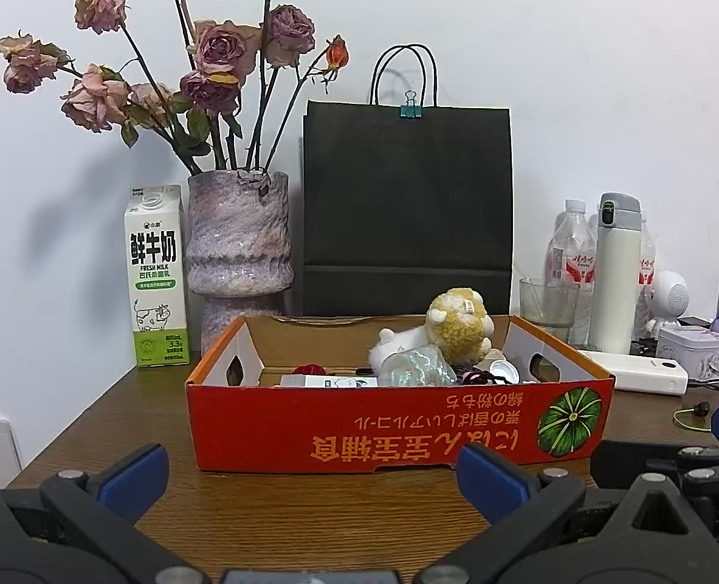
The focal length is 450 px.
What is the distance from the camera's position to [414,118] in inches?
20.90

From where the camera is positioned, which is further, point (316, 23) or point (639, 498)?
point (316, 23)

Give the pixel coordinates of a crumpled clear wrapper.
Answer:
(416, 369)

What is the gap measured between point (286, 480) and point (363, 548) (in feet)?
0.293

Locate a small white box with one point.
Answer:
[324,382]

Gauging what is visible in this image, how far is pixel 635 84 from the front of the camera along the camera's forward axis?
0.634 meters

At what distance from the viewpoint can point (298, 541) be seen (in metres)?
0.240

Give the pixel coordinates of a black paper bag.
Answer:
[406, 208]

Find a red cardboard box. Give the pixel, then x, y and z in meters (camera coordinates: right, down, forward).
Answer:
[397,432], at (0.028, 0.098, 0.307)

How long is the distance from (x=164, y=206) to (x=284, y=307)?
0.202m

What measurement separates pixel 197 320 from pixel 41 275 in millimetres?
312

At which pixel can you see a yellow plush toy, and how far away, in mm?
[458,326], 387 mm

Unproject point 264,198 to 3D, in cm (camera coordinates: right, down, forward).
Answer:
(-10.9, -11.0, 51.5)

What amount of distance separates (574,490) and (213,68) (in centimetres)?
44.8

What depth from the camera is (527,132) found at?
63.8cm

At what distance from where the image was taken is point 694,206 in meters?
0.677

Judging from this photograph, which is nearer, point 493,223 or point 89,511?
point 89,511

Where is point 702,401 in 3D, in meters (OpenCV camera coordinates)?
(0.430, 0.120, 0.431)

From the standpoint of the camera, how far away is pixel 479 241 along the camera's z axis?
0.537 meters

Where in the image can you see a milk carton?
(155, 284)

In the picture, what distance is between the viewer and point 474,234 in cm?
53.7

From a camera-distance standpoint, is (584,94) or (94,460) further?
(584,94)

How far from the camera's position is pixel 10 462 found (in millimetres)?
649
